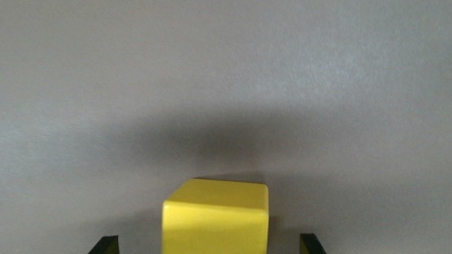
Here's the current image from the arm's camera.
In the gripper frame, what's the up/down move from the current aim to the yellow block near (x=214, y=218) in centimeters? 1.9 cm up.
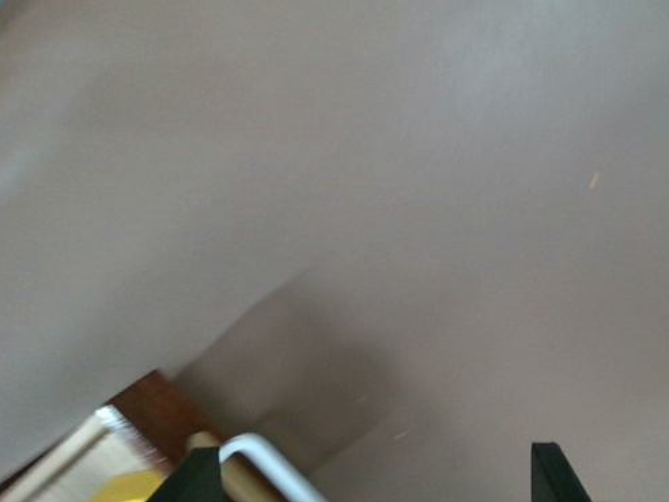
In the gripper frame, what's the up/down move from the current aim to the yellow block in centimeters? 13.1 cm down.
